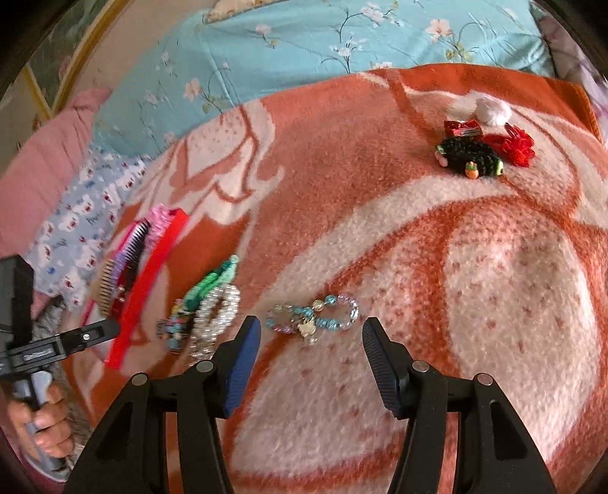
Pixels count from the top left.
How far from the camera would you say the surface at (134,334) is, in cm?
Approximately 26.1 centimetres
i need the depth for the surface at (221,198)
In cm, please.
Approximately 37.4 centimetres
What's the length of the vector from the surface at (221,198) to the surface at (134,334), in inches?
Approximately 10.4 inches
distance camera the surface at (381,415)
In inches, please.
Approximately 4.0 inches
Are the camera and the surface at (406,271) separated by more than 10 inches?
No
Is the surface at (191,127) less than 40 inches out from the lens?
Yes
